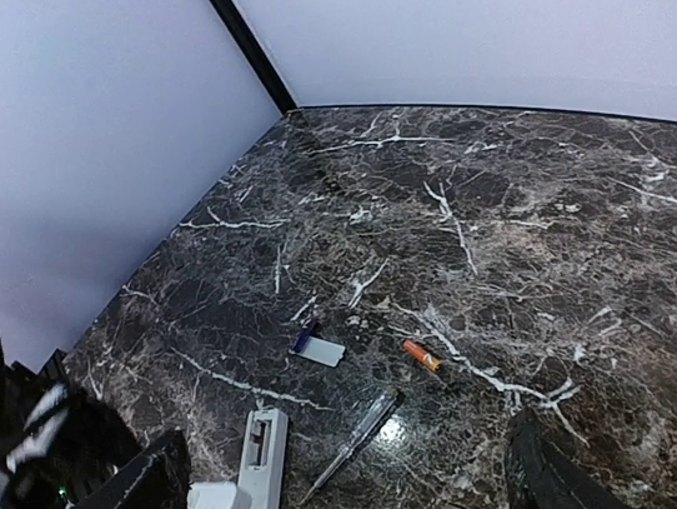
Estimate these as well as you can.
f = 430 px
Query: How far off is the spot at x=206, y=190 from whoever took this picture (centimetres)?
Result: 85.5 cm
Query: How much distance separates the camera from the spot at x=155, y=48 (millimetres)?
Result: 705 mm
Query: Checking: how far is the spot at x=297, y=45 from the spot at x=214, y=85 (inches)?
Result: 7.6 in
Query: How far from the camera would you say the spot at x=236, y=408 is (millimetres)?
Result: 426 mm
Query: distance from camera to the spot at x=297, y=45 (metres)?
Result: 0.769 m
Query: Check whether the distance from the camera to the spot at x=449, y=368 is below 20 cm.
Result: no
